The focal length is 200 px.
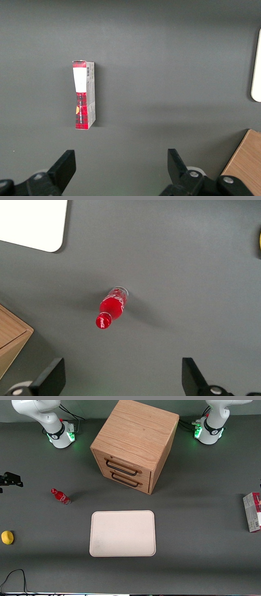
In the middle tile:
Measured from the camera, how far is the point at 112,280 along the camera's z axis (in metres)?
0.548

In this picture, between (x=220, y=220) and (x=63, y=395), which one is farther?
(x=63, y=395)

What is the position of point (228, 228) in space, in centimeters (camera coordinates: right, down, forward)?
(24.0, -17.2, 47.9)

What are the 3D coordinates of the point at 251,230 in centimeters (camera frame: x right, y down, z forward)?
(29.7, -16.6, 47.5)

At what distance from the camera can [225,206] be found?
466 millimetres

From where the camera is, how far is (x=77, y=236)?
52.4 centimetres

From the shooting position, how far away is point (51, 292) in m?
0.580

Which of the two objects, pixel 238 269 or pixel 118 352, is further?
pixel 118 352

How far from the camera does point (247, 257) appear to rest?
1.621 ft

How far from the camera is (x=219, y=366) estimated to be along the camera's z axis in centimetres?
59.2

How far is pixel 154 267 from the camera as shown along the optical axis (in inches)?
20.74

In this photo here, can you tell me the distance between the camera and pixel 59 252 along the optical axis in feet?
1.776

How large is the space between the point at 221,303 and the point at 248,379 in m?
0.264

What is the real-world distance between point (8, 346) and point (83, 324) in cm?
19.9

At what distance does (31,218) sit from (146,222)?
302 millimetres

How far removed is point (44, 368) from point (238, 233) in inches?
27.58

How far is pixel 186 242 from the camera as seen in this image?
0.499 m

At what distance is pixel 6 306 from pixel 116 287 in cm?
34.8

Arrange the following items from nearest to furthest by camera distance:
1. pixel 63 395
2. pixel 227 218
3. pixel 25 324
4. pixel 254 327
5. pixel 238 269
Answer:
pixel 227 218 < pixel 238 269 < pixel 254 327 < pixel 25 324 < pixel 63 395

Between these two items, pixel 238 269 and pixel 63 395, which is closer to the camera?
pixel 238 269

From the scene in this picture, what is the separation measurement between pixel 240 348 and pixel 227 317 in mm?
106

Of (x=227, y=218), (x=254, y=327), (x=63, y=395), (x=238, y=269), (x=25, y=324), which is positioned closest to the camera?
(x=227, y=218)

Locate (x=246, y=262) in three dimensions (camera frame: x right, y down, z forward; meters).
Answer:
(0.297, -0.091, 0.498)
